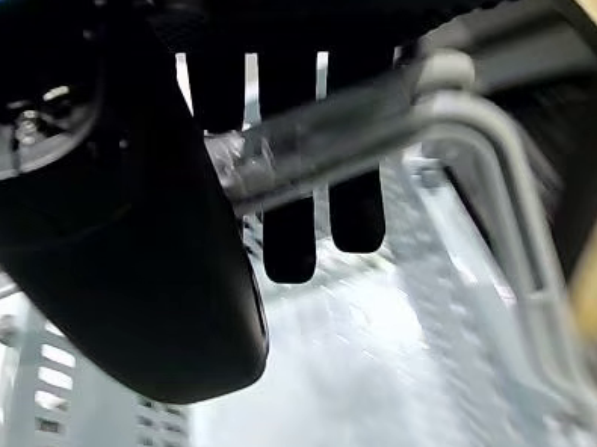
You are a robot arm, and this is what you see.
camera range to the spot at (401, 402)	37.4 centimetres.
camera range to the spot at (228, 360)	8.0 centimetres.
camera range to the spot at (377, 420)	38.1 centimetres.
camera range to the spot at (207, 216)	6.4 centimetres.
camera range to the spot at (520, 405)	19.5 centimetres.
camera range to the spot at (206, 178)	6.5 centimetres.
